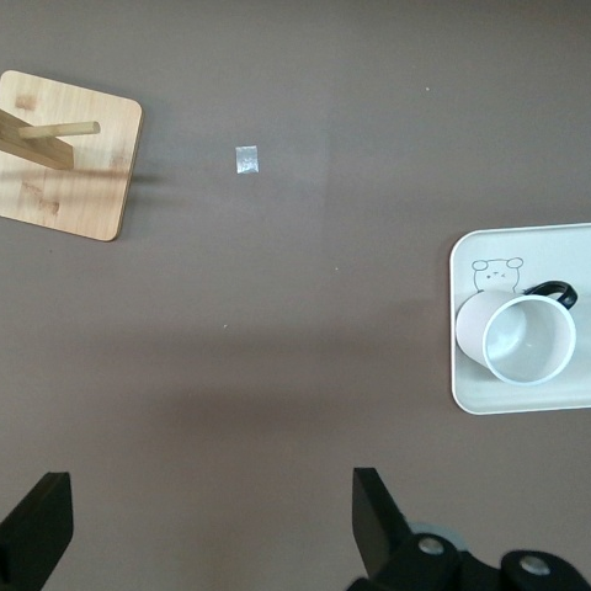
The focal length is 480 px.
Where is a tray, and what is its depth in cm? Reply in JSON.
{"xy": [585, 251], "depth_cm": 55.0}
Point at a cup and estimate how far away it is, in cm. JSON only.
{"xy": [518, 344], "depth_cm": 56.7}
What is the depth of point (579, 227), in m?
0.547
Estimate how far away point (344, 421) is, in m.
0.578
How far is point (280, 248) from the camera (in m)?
0.553
